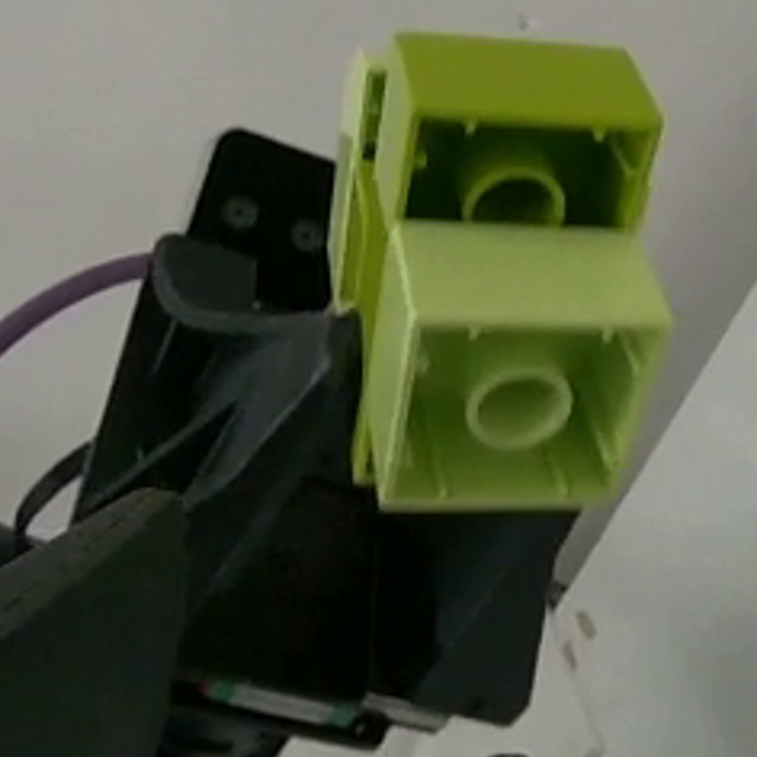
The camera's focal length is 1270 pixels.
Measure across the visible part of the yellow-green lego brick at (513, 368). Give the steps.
Real size ≈ 3.6 cm
Edge pixels: (508, 507), (520, 228)
Size in pixels = √((520 - 508)² + (507 - 228)²) = 279 px
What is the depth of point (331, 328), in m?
0.18
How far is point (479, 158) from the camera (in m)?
0.16
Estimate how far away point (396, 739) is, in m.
0.72
